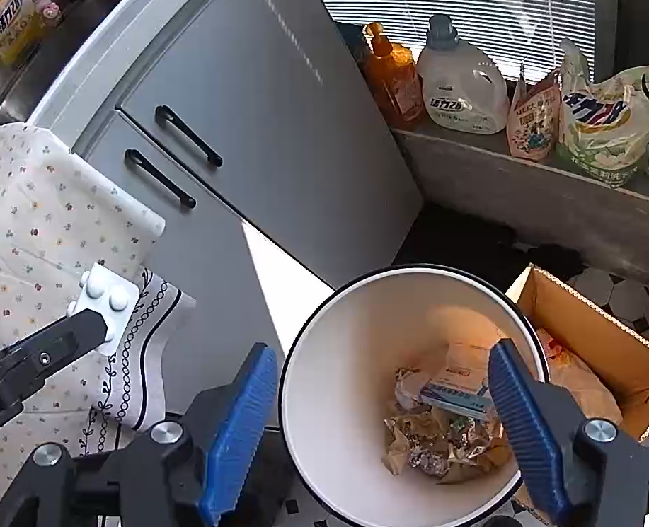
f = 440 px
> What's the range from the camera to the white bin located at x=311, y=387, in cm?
42.7 cm
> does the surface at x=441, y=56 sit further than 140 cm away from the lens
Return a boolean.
False
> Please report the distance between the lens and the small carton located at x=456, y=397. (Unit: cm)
50.2 cm
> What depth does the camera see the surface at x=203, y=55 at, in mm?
470 mm
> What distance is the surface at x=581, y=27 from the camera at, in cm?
51.0 cm
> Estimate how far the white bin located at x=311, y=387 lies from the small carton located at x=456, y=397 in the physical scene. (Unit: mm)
194 mm
